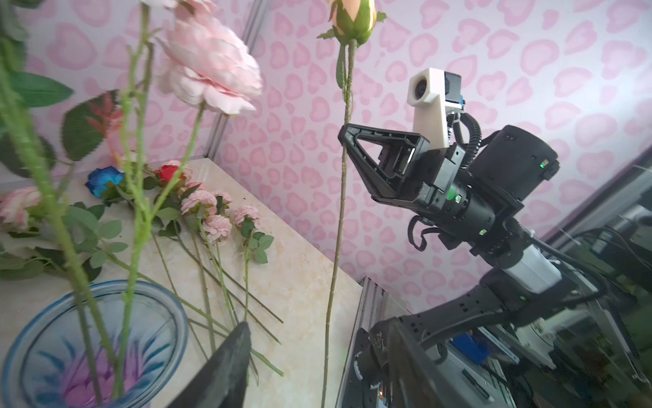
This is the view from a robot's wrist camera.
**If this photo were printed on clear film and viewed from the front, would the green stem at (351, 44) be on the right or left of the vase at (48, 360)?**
right

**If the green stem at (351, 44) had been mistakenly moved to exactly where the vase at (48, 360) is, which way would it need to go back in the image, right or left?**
right

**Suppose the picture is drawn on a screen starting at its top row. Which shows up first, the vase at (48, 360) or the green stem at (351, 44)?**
the green stem

